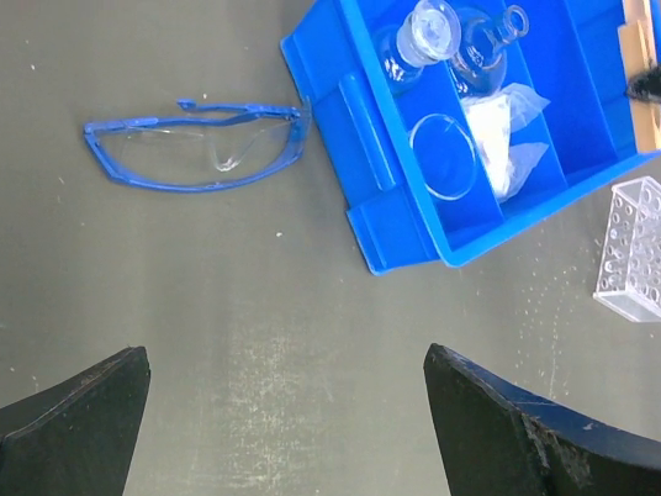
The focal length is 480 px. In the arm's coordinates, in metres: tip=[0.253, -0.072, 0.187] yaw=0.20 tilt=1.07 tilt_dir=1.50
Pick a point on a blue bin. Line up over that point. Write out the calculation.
Blue bin: at (566, 58)
Going straight down, the gripper lands at: (168, 361)
Error right in the image ~ 0.332 m
Error up in the image ~ 0.266 m
Image right, in the arm's axes = (cos(yaw), sin(yaw)) = (cos(0.20), sin(0.20)) = (0.980, 0.199)
Image up, in the arm's axes = (-sin(yaw), cos(yaw)) = (-0.199, 0.980)
Move = error right * image right + error up * image up = 0.332 * (0.980, 0.199) + 0.266 * (-0.199, 0.980) = (0.272, 0.327) m
Goal = tip + move = (0.253, -0.072) + (0.272, 0.327) = (0.525, 0.255) m
Distance to move = sqrt(0.272**2 + 0.327**2) = 0.425 m
Lined up before the move (within 0.02 m)? 0.425 >= 0.02, so no
